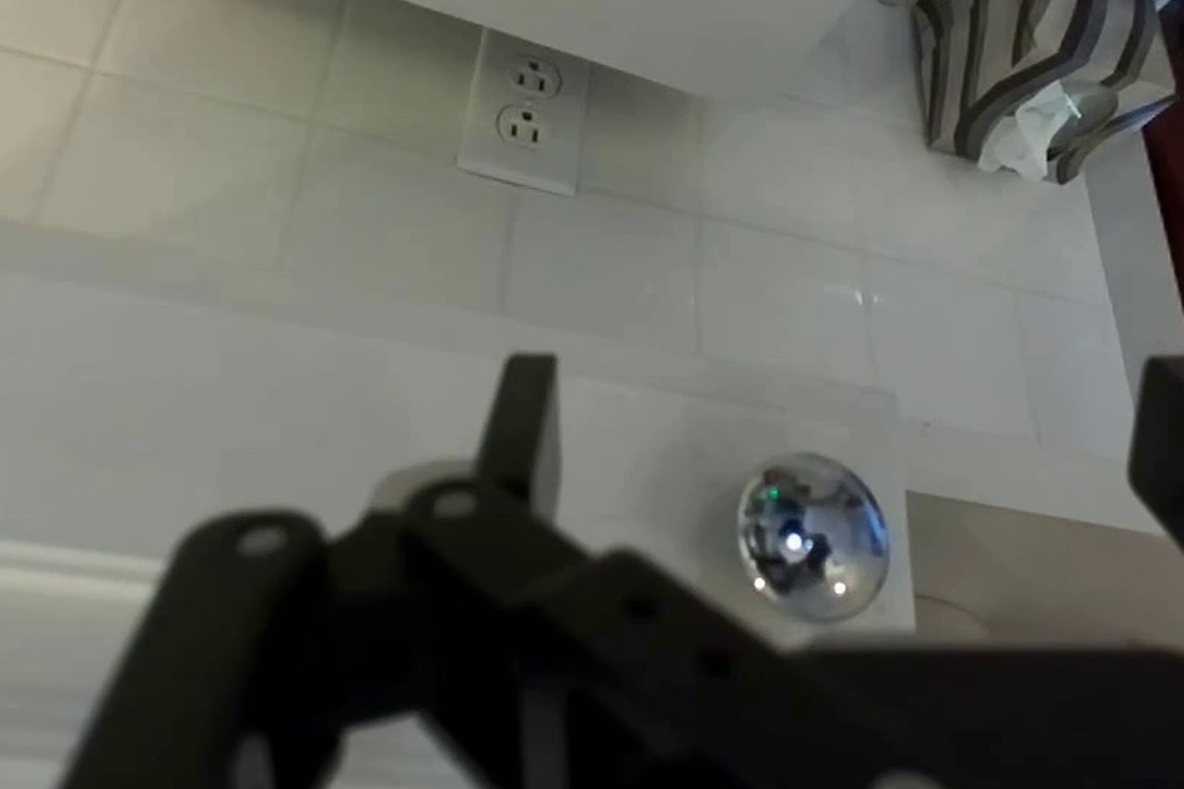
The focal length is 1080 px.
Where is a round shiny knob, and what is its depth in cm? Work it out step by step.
Pixel: (814, 538)
Edges: (813, 455), (813, 620)
Apparent size = 620 − 455 = 165 px
Physical size ≈ 3.1 cm
Distance = focal length × physical size ÷ apparent size = 1080 × 3.1 ÷ 165 = 20.3 cm
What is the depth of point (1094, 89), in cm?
68.4
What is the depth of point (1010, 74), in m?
0.684
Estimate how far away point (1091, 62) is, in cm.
67.2
